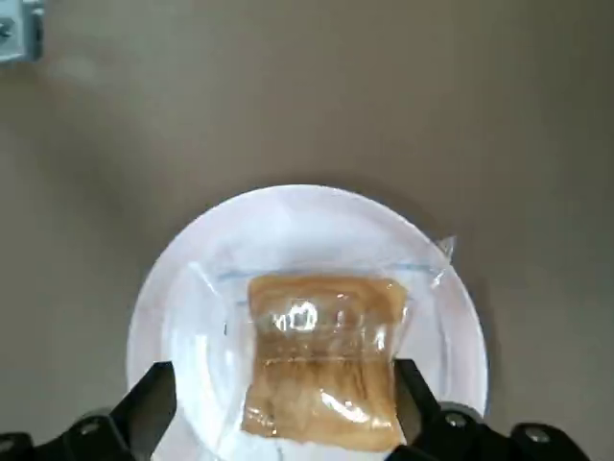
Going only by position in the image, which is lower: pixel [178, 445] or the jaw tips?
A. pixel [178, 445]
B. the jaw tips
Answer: A. pixel [178, 445]
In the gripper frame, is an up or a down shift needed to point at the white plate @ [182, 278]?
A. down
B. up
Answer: B. up
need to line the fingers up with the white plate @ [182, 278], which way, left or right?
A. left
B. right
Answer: A. left
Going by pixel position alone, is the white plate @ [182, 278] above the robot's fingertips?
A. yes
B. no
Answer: A. yes
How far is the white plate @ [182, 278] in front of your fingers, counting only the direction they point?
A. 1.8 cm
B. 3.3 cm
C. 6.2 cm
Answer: C. 6.2 cm
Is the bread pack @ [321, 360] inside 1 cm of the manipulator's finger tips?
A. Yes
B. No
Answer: B. No
